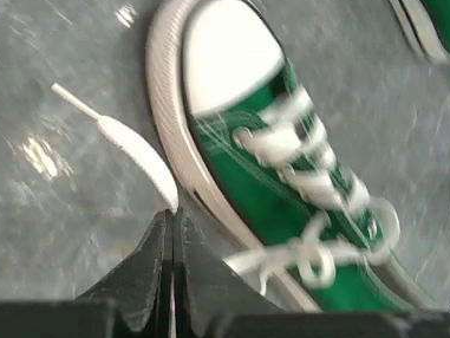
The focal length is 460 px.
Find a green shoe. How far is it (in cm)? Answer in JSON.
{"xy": [239, 127], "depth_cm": 23.9}
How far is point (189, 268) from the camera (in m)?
0.097
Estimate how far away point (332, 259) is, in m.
0.254
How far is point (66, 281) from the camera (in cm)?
22.5
